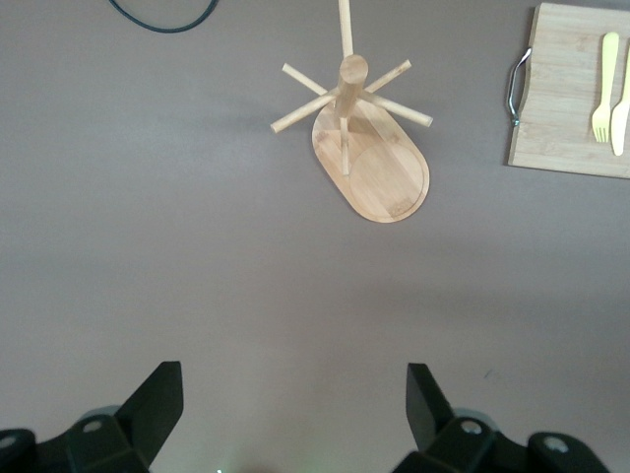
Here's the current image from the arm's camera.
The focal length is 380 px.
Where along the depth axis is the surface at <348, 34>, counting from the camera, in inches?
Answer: 13.7
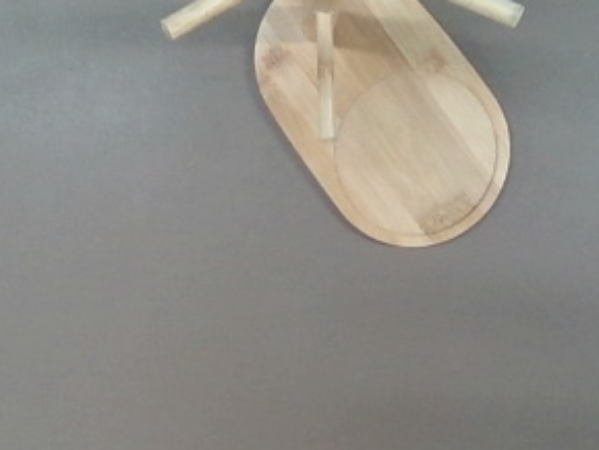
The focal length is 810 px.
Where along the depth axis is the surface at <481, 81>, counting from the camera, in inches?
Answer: 23.9
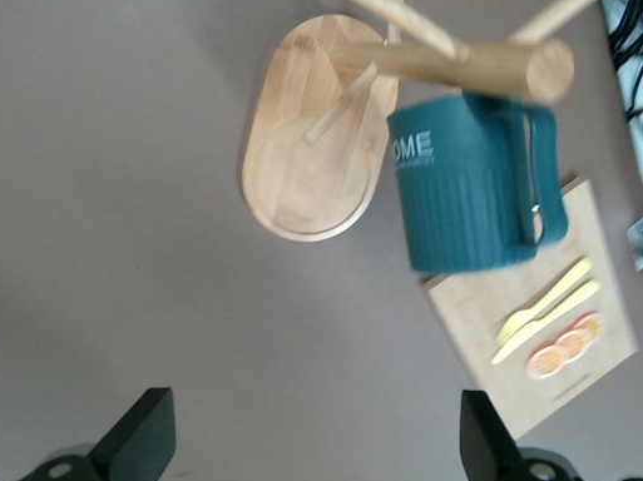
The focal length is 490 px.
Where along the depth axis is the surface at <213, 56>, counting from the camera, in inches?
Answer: 16.9
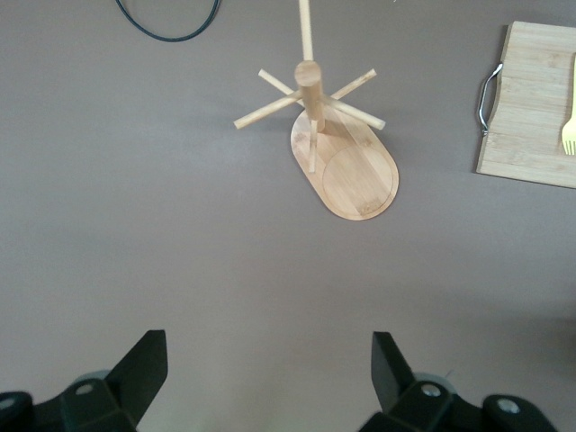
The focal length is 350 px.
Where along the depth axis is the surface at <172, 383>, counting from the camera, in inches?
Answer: 27.0
